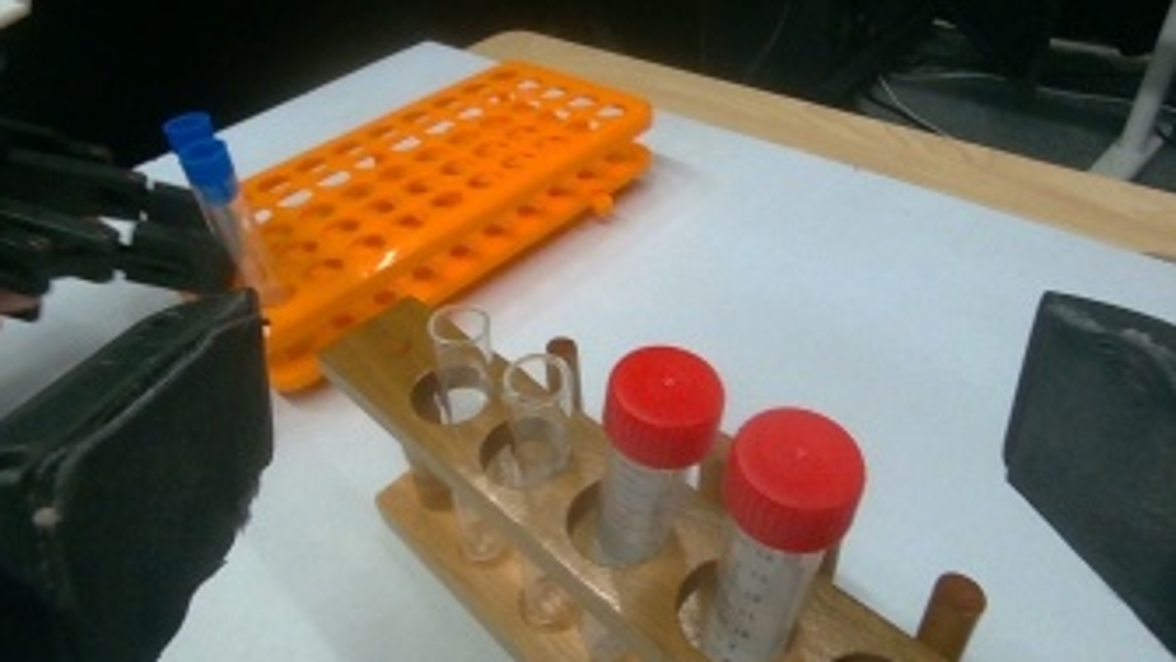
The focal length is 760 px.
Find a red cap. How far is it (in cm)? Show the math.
Pixel: (666, 390)
Opposite edges: (649, 463), (677, 347)
Size in pixels = √((677 − 649)² + (463 − 347)²) = 119 px
True size ≈ 2.1 cm
Distance from the camera = focal length × true size ÷ size in pixels = 760 × 2.1 ÷ 119 = 13.4 cm
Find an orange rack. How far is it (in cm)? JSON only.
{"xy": [404, 208], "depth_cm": 35.4}
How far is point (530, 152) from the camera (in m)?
0.385
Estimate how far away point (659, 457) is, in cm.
13.1
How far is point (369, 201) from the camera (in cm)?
36.1
